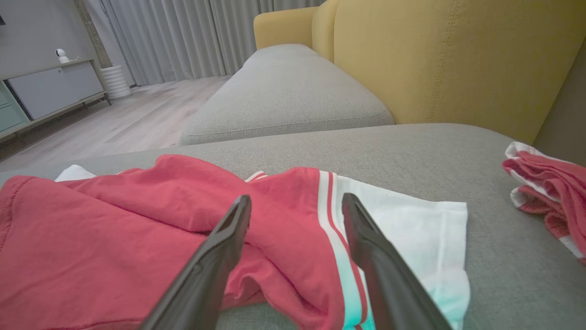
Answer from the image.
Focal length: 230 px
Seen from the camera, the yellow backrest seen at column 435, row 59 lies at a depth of 0.433 m.
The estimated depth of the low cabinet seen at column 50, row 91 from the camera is 1.810 m.
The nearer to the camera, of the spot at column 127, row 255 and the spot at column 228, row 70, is the spot at column 127, row 255.
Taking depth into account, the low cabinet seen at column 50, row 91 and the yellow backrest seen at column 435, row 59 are 2.777 m apart.
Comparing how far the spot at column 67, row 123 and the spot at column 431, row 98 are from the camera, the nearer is the spot at column 431, row 98.
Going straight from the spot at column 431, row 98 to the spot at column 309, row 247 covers 0.488 m.
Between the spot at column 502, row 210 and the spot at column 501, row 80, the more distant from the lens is the spot at column 501, row 80.
